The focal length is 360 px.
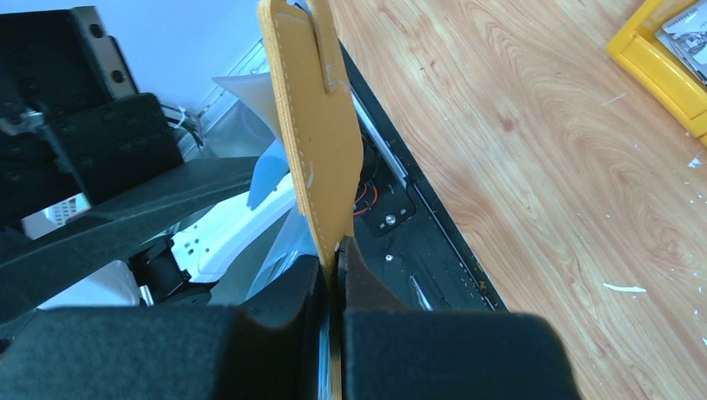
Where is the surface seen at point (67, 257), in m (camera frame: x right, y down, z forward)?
(-0.105, 0.022, 0.132)

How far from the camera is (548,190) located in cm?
39.6

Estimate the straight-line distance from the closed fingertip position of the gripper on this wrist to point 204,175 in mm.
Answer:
65

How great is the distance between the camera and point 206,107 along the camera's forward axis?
68.7cm

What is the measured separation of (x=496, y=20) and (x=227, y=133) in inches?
18.57

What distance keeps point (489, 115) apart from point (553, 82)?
0.075 metres

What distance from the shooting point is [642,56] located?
0.334 meters

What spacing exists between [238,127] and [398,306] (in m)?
0.621

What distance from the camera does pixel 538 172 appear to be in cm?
40.2

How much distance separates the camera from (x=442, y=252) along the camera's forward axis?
0.448m

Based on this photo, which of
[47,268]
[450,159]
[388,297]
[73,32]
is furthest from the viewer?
[450,159]

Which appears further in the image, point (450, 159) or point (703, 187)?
point (450, 159)

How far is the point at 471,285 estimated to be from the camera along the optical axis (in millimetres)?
429

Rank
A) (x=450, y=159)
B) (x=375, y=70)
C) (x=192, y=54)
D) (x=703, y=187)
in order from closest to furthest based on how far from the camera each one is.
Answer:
(x=703, y=187), (x=450, y=159), (x=375, y=70), (x=192, y=54)

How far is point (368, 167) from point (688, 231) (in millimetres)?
335

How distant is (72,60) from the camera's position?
0.155 m

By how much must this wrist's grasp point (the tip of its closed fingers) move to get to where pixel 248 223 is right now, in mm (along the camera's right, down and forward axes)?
(-110, 10, 259)

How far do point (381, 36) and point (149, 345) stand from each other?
547 millimetres

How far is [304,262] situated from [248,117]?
57.4 centimetres

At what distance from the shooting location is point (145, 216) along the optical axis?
138 millimetres

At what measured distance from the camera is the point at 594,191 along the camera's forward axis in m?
0.375

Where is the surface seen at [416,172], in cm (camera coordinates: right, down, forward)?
(8.8, -3.4, 47.7)

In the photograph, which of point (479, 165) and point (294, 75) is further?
point (479, 165)

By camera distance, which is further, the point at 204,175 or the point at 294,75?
the point at 204,175

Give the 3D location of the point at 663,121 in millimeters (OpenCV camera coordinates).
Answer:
(311, -76, 353)

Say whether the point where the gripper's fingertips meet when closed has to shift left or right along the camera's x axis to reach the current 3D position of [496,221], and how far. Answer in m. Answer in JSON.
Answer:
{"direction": "right", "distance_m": 0.177}

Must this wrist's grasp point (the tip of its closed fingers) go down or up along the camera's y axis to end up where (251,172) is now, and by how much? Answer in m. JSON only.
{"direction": "up", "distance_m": 0.030}
